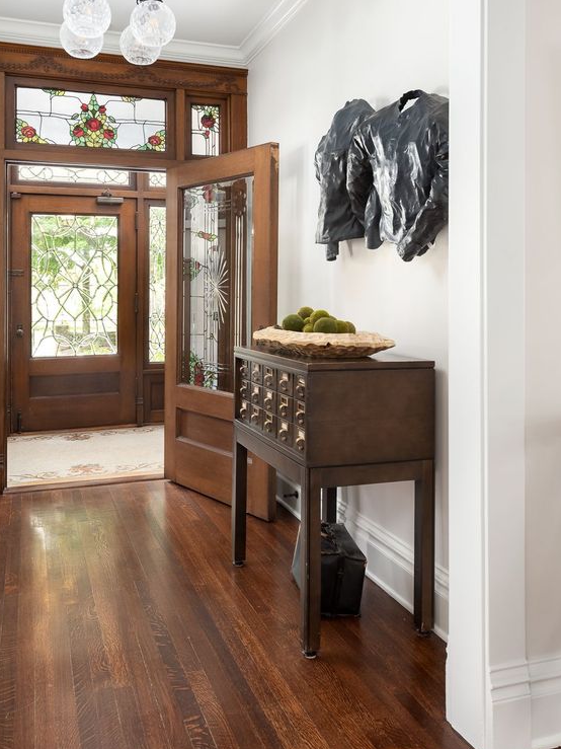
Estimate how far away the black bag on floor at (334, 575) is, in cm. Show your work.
Edge pixels: (327, 522), (327, 618)
Physical span ≈ 36.9 cm
Apparent span = 618 - 522 = 96 px
Focal length ≈ 650 px
Depth = focal length * physical span / apparent span = 650 * 36.9 / 96 = 249.8 cm
